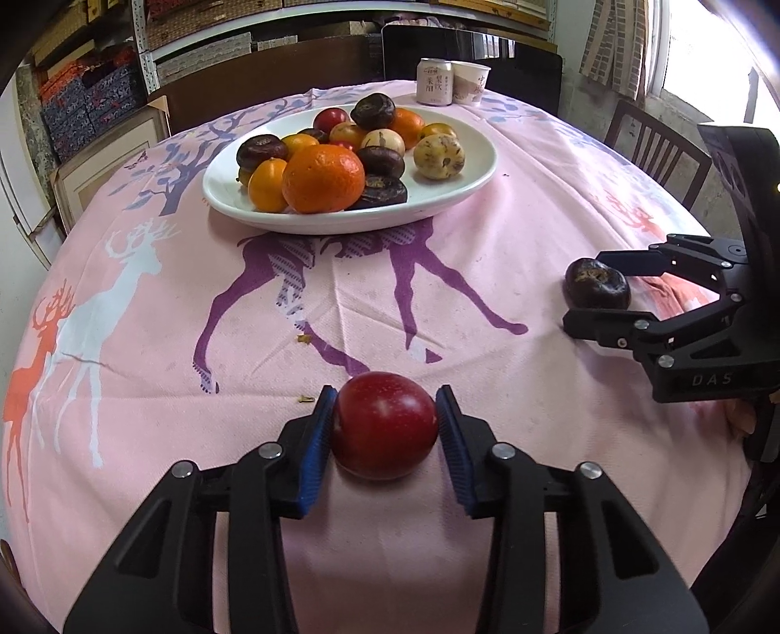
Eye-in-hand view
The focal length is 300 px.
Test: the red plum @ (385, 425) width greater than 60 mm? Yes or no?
No
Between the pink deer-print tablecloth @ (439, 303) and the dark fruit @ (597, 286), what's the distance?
Roughly 98 mm
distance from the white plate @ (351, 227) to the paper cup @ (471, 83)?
Roughly 462 mm
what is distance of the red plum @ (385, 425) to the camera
Roughly 93 mm
